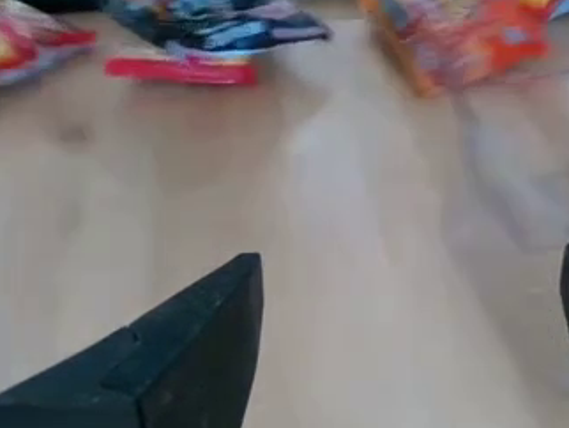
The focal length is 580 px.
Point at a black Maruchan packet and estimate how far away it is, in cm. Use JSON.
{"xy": [221, 15], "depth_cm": 42.2}
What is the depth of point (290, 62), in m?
0.494
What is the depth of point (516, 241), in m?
0.355
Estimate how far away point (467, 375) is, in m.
0.290
